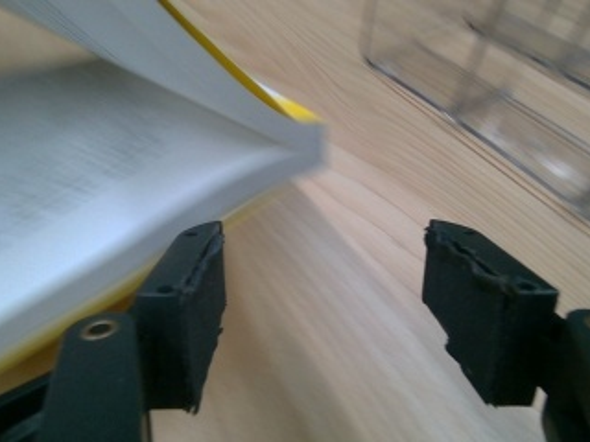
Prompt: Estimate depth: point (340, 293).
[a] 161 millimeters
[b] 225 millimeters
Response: [a] 161 millimeters

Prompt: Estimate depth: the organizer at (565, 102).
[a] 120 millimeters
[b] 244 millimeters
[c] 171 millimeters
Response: [b] 244 millimeters

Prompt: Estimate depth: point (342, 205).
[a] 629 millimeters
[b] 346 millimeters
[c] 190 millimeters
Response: [c] 190 millimeters

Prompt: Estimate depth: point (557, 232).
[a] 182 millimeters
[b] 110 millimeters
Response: [a] 182 millimeters

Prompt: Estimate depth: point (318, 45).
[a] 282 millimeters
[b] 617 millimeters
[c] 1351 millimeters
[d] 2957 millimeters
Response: [a] 282 millimeters

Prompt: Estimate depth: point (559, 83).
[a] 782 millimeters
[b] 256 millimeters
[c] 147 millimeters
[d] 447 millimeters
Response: [b] 256 millimeters

